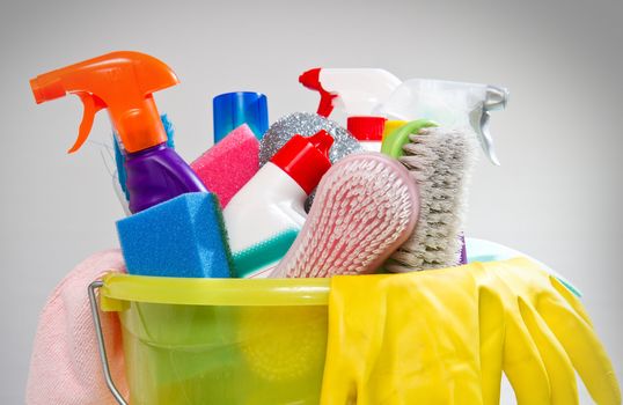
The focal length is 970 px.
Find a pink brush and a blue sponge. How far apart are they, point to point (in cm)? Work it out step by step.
Pink brush: at (354, 219), depth ≈ 57.7 cm
Blue sponge: at (177, 238), depth ≈ 59.9 cm
Gap across the image ≈ 10.9 cm
Depth gap = 59.9 − 57.7 = 2.2 cm
Straight-line distance = √(gap across the image² + depth gap²) = √(10.9² + 2.2²) = 11.1 cm
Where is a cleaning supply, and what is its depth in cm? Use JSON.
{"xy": [127, 120], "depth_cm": 65.1}
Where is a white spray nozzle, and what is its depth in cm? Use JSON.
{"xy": [448, 105], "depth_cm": 72.9}
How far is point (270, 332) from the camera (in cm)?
56.3
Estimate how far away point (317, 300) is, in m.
0.550
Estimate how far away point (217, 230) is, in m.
0.615
